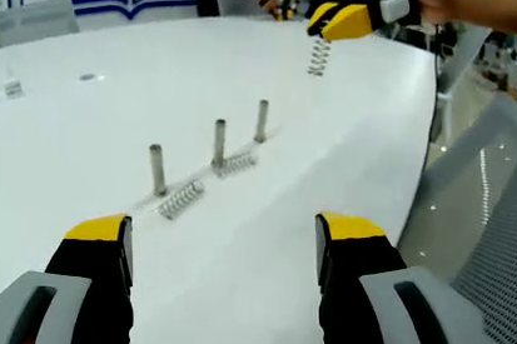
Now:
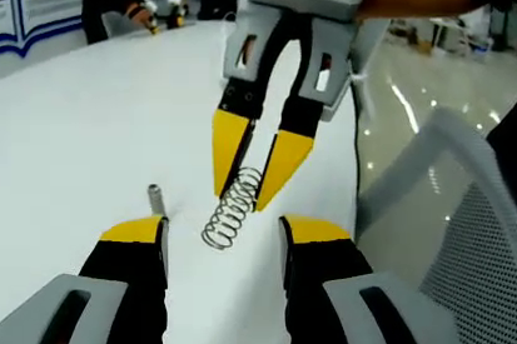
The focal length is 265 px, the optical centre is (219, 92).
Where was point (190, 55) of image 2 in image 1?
[297, 42]
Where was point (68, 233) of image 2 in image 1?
[172, 136]
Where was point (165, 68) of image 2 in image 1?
[273, 46]
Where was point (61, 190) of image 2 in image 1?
[171, 108]
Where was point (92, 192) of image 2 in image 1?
[200, 113]
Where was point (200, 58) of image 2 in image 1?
[306, 46]
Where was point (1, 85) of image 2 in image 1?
[114, 32]
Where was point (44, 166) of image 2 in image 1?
[157, 90]
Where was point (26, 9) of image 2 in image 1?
out of view
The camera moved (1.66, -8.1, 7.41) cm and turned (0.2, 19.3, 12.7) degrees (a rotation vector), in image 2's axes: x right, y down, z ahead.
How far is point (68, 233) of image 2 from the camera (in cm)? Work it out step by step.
Match in image 1: (172, 136)
Lens distortion: too large to triangulate
Depth by eye ≈ 24.9 cm
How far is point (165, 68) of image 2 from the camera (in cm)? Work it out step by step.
Match in image 1: (273, 46)
Lens distortion: small
With the camera's turn undone = (273, 46) rotated by (-0.2, -19.3, -12.7) degrees = (172, 46)
Parallax in y = 46 − 68 = -22 px
Pixels from centre = 46 − 92 = -46 px
Depth = (focal length × move down − pixels from centre × move ahead) ÷ parallax = (265 × (-8.1) − (-46) × 7.41) ÷ (-22) = (-2146.5 − (-340.86)) ÷ (-22) = -1805.64 ÷ (-22) = 82.1 cm
